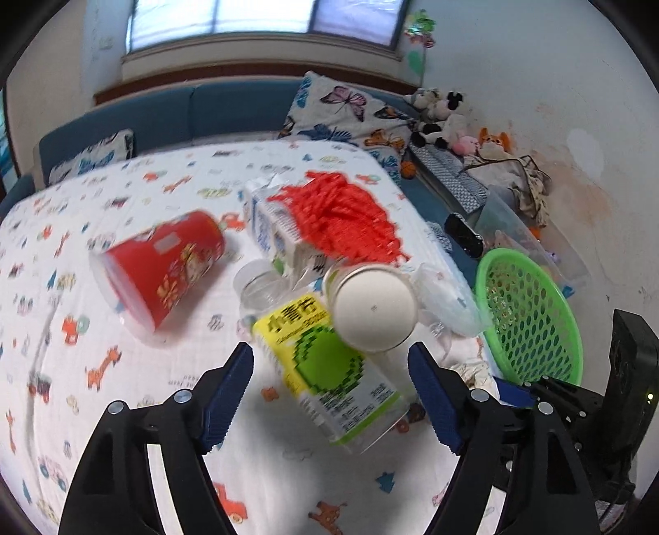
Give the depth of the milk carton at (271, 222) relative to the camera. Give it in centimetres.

21.2

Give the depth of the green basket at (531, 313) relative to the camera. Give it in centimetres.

37.0

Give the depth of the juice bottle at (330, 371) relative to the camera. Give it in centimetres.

15.3

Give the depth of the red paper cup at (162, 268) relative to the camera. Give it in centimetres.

15.7

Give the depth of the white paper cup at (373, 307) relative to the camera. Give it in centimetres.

14.8

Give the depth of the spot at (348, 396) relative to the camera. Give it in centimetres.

14.4

